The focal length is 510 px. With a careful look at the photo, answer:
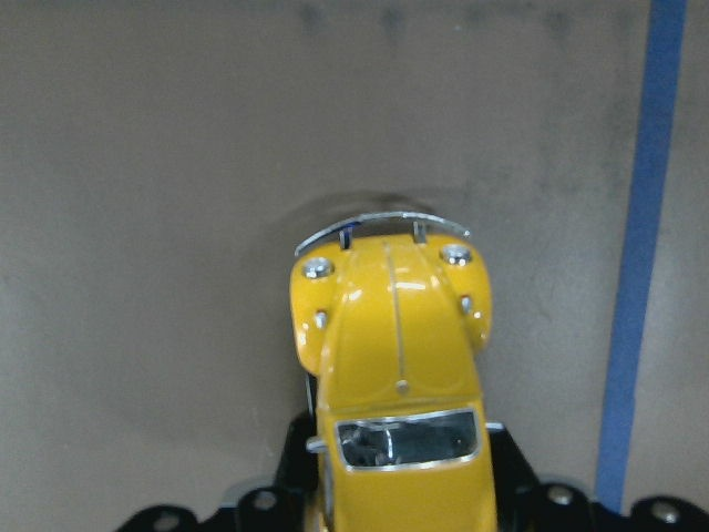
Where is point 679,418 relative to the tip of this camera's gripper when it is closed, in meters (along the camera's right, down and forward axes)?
(0.090, -0.011, 0.002)

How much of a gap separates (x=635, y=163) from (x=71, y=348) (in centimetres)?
15.9

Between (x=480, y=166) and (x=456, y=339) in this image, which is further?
(x=480, y=166)

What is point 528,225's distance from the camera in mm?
141

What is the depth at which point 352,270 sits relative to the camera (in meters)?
0.118

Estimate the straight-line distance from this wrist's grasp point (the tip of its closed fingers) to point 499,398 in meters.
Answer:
0.037

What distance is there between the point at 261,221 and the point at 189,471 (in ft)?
0.249

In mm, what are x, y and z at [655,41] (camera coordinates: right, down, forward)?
(77, -58, 133)

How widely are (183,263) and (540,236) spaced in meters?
0.096

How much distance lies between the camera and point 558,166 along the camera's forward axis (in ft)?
0.452

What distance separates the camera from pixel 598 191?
14.1cm

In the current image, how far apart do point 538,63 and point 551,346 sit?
7.9cm

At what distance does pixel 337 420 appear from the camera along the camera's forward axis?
11.2 cm

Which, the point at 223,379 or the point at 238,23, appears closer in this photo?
the point at 238,23

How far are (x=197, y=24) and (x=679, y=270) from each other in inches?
5.77

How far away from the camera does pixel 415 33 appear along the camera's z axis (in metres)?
0.126

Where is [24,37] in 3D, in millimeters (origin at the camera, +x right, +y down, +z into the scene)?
(-77, -52, 116)

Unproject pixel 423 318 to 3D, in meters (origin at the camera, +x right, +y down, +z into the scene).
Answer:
(0.014, 0.012, 0.114)

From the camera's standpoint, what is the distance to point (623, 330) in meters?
0.152

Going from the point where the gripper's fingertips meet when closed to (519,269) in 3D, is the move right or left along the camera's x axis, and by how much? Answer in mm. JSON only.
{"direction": "right", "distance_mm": 33}

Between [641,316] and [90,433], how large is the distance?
16.1cm

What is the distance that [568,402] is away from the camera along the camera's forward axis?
0.510 feet

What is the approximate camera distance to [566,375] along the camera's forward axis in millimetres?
153
